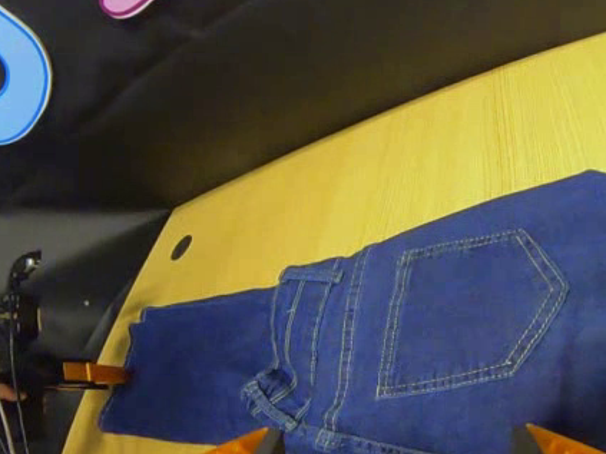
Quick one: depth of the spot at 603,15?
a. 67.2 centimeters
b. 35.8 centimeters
b

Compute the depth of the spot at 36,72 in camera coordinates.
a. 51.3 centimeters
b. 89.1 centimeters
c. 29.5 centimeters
a

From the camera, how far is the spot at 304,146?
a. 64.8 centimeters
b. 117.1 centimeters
a

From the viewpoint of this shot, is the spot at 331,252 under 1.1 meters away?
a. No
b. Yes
b

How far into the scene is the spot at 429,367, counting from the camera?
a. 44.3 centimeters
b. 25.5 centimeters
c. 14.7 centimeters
b

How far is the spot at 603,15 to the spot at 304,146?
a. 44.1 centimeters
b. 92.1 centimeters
a

